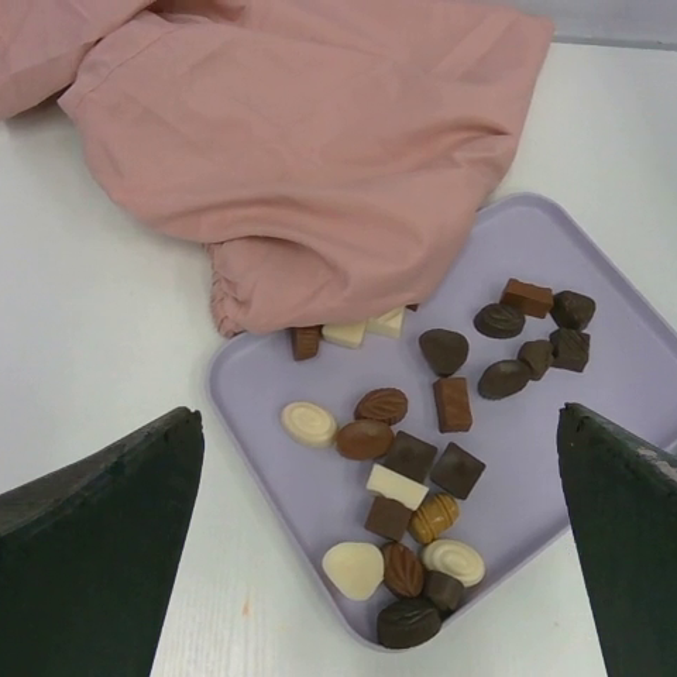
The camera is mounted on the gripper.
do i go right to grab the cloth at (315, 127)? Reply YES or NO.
NO
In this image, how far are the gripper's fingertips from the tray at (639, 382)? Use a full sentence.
From the end effector fingertips to the tray at (639, 382) it is 34.0 centimetres.
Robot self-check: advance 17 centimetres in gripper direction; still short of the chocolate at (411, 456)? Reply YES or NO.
NO
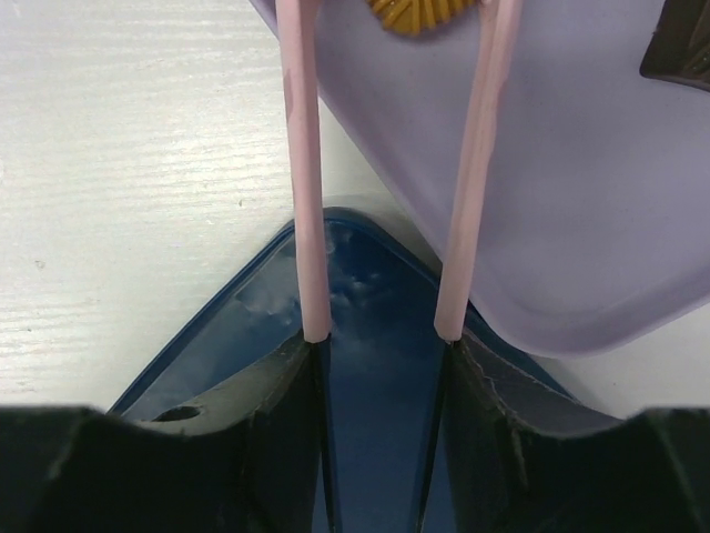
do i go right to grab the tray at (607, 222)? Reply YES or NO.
YES
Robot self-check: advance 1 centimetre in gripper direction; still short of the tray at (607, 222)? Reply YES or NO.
YES
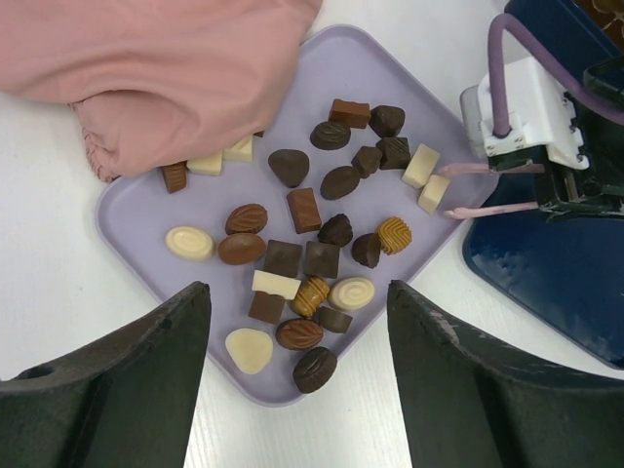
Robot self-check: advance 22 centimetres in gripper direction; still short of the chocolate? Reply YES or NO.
NO
